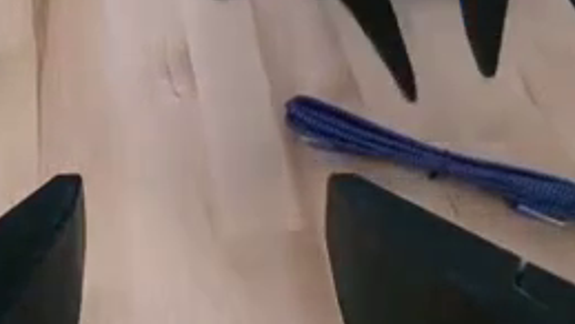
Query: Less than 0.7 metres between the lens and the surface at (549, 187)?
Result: Yes
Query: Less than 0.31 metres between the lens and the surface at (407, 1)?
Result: No
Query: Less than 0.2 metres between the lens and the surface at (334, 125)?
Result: No
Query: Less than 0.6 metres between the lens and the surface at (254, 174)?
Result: Yes
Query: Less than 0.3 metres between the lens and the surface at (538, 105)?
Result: No
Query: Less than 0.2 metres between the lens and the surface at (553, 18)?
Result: No
